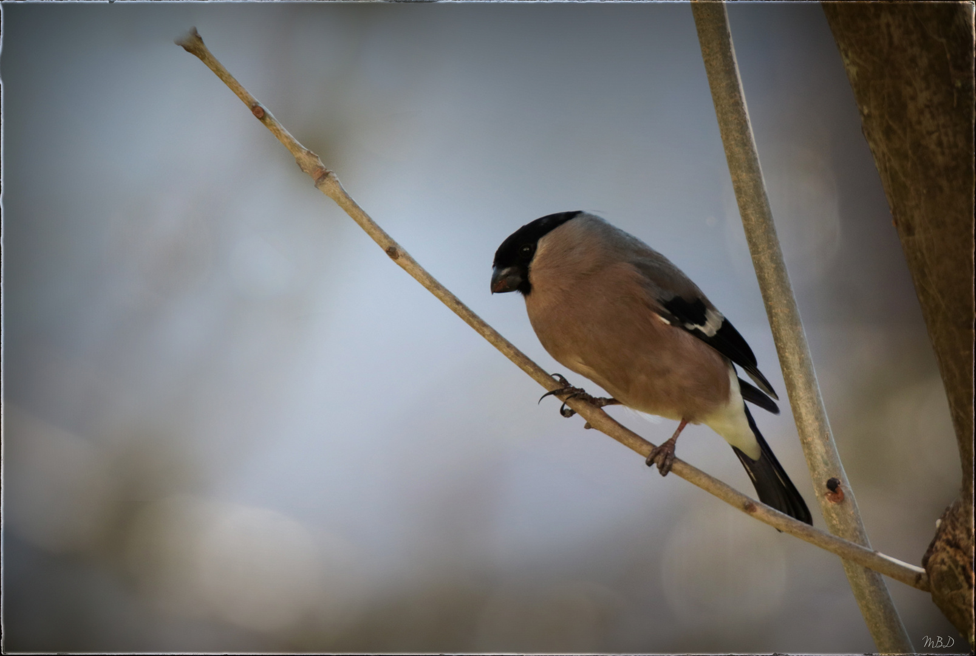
is the bird thinner than 0.2m across
Answer:
yes
Work out how far the bare twig seen at (533, 368) is from the camera's viewpoint. Measure in meters. Use a full sentence.
Answer:
As far as I can tell, the bare twig seen at (533, 368) is 0.266m from the camera.
length the bird please
Measure in meters. Tell me briefly.
Answer:
At full length, the bird measures close to 0.150m.
